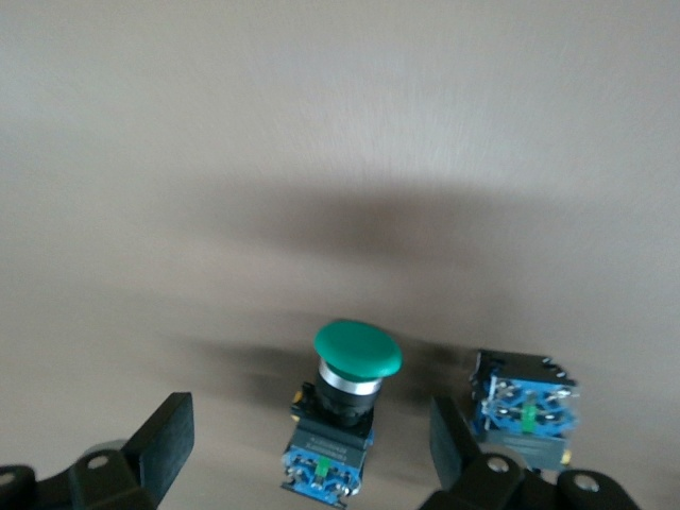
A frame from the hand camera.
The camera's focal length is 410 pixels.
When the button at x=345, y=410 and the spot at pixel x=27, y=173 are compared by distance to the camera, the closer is the button at x=345, y=410.
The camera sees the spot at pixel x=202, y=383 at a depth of 8.5 inches.
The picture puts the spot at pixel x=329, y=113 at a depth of 7.1 inches.
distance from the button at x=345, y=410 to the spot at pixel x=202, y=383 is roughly 3.4 inches
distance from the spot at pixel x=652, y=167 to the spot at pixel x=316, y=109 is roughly 5.6 inches
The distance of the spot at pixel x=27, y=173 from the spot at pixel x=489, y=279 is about 9.2 inches.
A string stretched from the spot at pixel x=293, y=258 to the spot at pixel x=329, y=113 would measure 2.7 inches.
